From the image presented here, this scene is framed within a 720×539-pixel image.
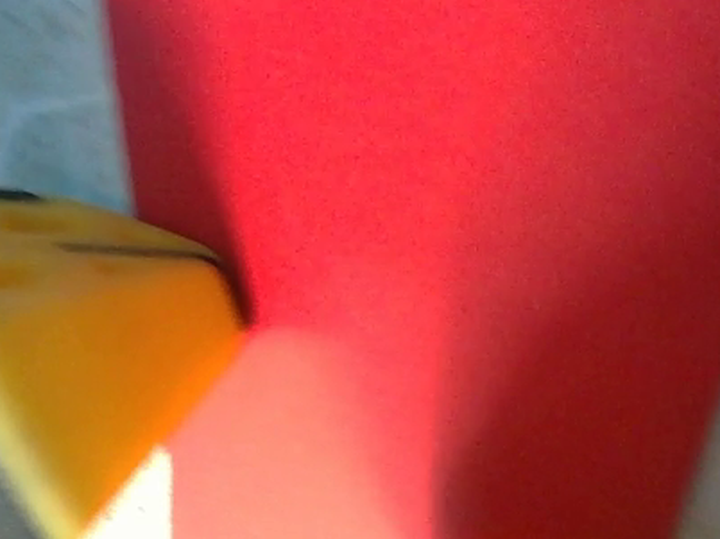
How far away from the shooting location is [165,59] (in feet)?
0.33

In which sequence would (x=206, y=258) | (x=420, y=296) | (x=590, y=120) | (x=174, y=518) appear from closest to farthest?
(x=590, y=120) < (x=420, y=296) < (x=206, y=258) < (x=174, y=518)

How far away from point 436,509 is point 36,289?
58mm

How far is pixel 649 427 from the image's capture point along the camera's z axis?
0.07m

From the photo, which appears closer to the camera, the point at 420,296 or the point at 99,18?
the point at 420,296

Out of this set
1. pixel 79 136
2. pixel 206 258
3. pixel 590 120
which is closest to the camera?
pixel 590 120

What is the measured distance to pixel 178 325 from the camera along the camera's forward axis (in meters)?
0.10

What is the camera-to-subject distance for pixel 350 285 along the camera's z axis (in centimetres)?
9.0

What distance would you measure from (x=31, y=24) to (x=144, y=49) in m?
0.03

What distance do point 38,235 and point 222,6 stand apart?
0.04m

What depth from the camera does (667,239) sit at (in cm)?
6.0

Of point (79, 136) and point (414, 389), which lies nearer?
point (414, 389)

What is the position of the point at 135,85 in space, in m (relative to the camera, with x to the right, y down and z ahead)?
(-0.033, -0.027, 0.108)

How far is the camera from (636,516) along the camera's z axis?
0.232 feet

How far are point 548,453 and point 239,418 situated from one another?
0.06 m

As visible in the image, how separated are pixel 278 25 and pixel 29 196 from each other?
0.06m

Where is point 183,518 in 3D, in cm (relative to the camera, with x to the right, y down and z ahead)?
(-3.9, 5.5, 15.3)

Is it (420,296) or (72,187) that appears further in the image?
(72,187)

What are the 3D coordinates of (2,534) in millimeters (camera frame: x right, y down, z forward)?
(-44, 32, 84)

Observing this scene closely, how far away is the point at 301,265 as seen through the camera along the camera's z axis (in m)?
0.10

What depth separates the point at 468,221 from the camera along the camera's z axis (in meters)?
0.07

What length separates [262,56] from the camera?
8.7cm
